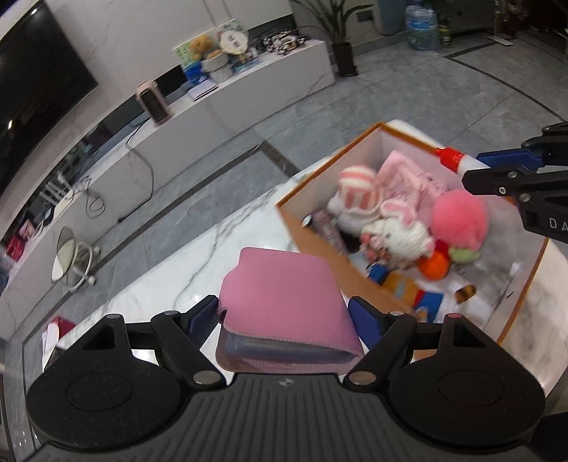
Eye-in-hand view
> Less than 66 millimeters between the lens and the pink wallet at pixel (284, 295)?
no
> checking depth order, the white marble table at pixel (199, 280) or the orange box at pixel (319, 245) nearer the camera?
The orange box, I think.
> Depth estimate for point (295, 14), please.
Point (295, 14) sits about 1240 millimeters away.
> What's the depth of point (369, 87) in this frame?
About 1343 millimeters.
